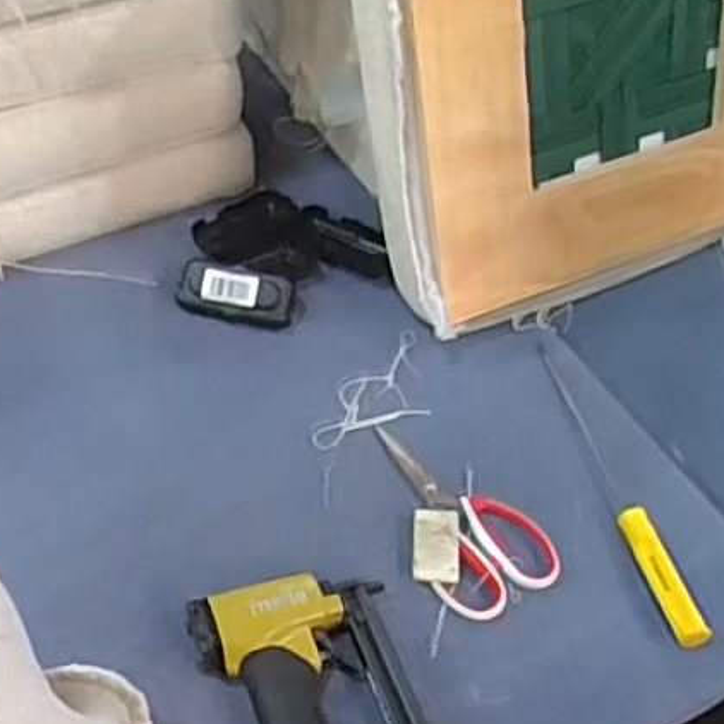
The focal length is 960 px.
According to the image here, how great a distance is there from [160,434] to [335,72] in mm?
439

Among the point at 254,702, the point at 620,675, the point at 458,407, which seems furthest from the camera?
the point at 458,407

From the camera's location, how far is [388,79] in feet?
2.562

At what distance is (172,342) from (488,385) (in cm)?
29.5

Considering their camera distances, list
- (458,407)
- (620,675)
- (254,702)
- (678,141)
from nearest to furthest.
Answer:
(254,702) < (620,675) < (458,407) < (678,141)

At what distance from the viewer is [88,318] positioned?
88.8cm

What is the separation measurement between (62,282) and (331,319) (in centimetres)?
26.4

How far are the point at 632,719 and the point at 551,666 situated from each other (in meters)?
0.071

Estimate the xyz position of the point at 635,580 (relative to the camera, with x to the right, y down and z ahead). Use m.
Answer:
(0.213, 0.172, 0.765)

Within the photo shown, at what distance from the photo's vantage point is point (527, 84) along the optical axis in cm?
84.5

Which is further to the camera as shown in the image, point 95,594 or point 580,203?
point 580,203

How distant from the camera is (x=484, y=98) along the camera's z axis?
816mm

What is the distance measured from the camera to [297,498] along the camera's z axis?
2.584 ft

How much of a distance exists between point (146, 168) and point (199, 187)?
70 mm

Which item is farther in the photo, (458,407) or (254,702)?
(458,407)

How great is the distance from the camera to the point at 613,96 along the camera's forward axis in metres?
0.911

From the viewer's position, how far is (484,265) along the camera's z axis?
888 mm

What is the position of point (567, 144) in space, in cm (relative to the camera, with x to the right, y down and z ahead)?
(18.9, -20.1, 91.3)

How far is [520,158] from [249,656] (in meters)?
0.480

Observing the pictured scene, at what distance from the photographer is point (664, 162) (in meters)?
0.964

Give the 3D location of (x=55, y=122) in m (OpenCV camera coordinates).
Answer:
(-0.278, -0.217, 0.862)

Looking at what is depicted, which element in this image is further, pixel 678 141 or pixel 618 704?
pixel 678 141

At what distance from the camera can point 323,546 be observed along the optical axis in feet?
2.494
